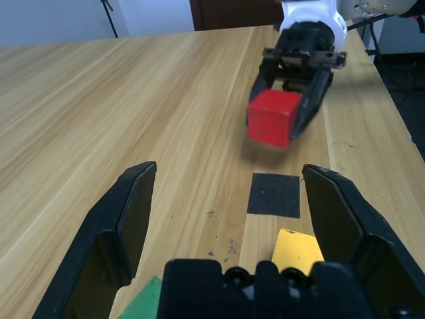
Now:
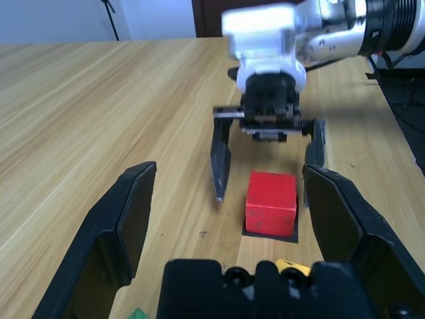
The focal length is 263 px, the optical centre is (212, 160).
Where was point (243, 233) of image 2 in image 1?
[248, 211]
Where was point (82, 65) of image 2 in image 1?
[84, 63]
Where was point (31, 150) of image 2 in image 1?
[43, 145]
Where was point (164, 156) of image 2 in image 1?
[170, 145]
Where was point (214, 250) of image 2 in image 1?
[221, 227]
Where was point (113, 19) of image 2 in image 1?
[111, 17]
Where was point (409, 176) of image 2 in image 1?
[405, 153]
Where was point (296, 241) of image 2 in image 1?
[298, 216]
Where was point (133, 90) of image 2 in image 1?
[137, 84]
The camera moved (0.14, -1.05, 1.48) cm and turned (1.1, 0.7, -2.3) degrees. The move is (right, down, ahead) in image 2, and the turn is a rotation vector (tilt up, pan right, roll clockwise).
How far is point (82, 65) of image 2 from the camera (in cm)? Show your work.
Match in image 1: (84, 63)
Lens distortion: small
Without the rotation = (84, 63) rotated by (-1.1, -0.7, 2.3) degrees = (85, 63)
Disparity in x = 85 - 82 = 3 px, too small to triangulate
Estimated depth: about 65.0 cm
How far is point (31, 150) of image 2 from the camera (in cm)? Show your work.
Match in image 1: (43, 145)
Lens distortion: small
Without the rotation = (43, 145) rotated by (-1.1, -0.7, 2.3) degrees = (39, 143)
Disparity in x = 39 - 31 = 8 px, too small to triangulate
Estimated depth: about 36.7 cm
